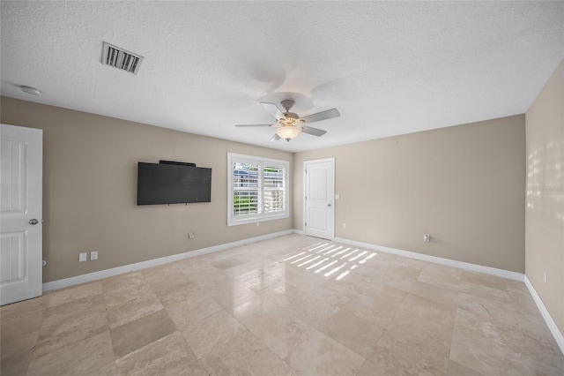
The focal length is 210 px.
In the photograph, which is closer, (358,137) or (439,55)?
(439,55)

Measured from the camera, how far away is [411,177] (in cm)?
413

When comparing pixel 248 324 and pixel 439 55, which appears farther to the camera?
pixel 248 324

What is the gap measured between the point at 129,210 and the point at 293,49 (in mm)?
3511

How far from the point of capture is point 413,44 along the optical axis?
5.34 ft

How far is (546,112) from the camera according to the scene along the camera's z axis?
7.36 feet

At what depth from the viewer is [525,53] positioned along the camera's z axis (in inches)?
68.1

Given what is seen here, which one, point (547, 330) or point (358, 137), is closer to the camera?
point (547, 330)

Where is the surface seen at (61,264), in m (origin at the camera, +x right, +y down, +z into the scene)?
(-3.07, 1.06, 2.86)

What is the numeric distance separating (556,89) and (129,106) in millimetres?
4833

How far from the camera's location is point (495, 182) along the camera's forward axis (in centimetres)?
328

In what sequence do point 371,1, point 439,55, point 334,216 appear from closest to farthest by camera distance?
point 371,1 < point 439,55 < point 334,216

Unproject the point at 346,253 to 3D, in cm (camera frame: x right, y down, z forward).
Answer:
(138, 140, 436)

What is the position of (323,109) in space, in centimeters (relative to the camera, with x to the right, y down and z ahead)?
(59, -110, 289)

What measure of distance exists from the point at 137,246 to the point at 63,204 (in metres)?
1.15

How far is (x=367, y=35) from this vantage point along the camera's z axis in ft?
5.05

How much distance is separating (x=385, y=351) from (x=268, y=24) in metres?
2.73

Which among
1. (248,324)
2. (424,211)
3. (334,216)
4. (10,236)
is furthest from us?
(334,216)

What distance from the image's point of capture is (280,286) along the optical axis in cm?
290

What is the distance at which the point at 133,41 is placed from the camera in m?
1.62

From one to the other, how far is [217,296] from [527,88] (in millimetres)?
4400

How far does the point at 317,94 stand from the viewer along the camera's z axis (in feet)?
7.96

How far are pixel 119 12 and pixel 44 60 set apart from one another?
1147 mm
